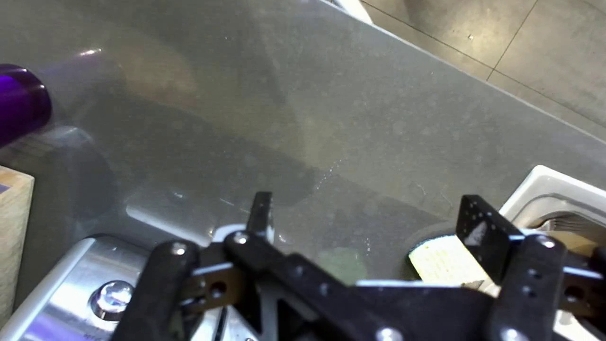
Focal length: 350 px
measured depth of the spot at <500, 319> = 73 millimeters
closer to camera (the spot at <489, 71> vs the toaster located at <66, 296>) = the toaster located at <66, 296>
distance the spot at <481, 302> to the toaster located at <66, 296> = 340 millimeters
